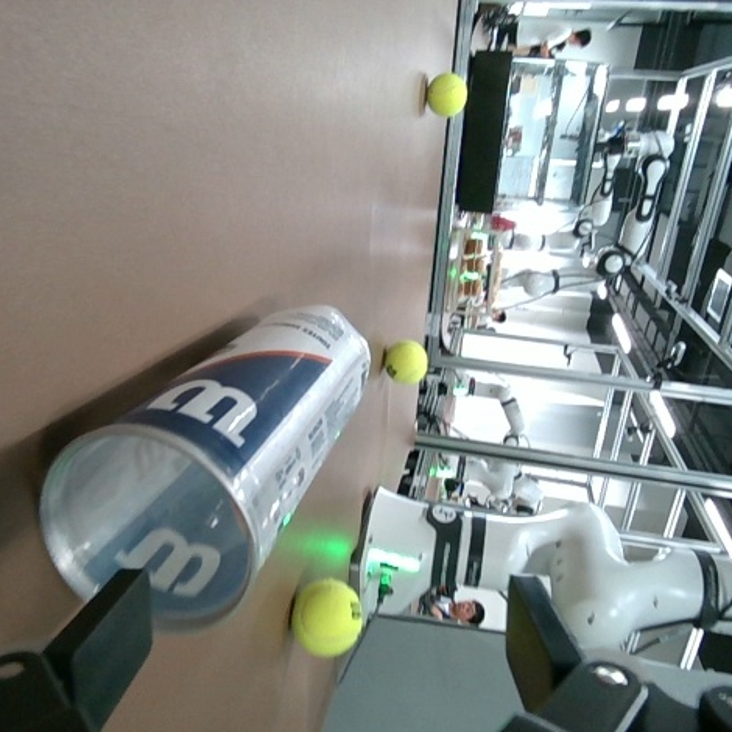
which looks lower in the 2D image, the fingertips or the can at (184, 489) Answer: In the 2D image, the fingertips appear lower than the can at (184, 489).
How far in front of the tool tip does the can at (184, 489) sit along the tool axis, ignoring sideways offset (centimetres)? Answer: 5.2 cm.
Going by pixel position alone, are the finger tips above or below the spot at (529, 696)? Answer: The finger tips appear above the spot at (529, 696) in the photo.
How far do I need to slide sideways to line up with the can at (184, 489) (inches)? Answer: Approximately 2.2 in to the left.
